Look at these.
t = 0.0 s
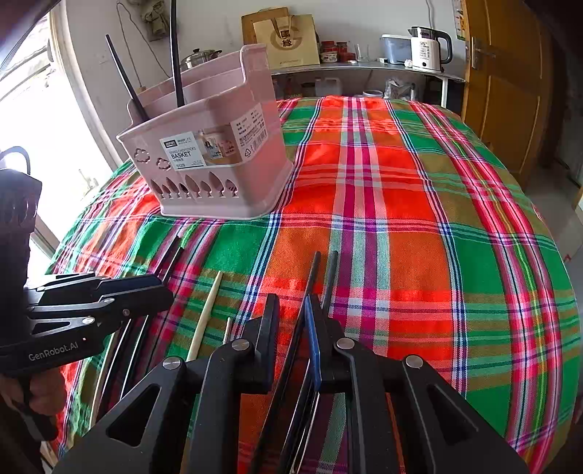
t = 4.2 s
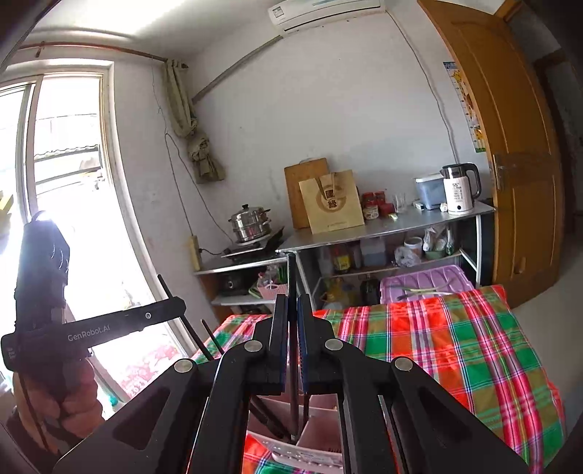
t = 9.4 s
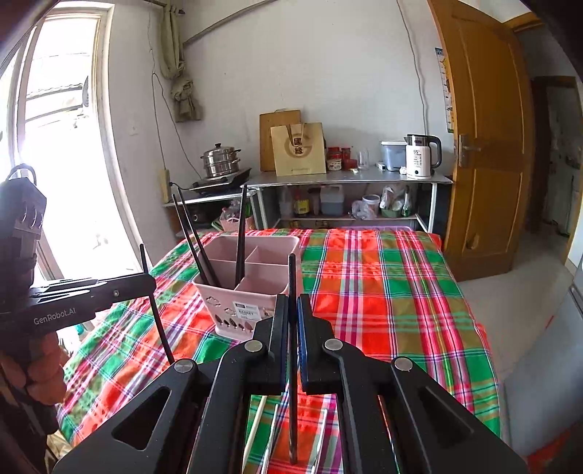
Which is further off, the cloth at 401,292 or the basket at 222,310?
the cloth
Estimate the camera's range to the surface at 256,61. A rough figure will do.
1235 millimetres
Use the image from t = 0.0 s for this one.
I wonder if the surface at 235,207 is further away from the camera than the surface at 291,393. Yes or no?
yes
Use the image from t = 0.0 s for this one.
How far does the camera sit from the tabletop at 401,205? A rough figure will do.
168 millimetres
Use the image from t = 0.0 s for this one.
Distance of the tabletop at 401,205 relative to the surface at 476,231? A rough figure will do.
72 millimetres
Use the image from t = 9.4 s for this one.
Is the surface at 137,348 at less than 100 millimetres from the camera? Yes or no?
no
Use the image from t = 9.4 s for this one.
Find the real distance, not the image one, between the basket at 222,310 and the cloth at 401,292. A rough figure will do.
310 millimetres
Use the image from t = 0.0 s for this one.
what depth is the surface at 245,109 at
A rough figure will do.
134 millimetres
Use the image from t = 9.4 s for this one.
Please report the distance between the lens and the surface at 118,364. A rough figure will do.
275 millimetres
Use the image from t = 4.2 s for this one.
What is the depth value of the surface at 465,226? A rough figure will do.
1081 millimetres
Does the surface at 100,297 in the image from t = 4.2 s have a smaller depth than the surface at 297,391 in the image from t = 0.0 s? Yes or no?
no
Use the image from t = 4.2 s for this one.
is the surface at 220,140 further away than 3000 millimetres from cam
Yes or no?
no
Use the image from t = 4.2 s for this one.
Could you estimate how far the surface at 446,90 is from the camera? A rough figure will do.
951 millimetres
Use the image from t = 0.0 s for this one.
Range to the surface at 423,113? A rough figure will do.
305 millimetres
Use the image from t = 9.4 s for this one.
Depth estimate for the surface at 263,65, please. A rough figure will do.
1247 millimetres
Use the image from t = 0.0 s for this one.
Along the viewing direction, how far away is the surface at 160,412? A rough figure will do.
43 millimetres
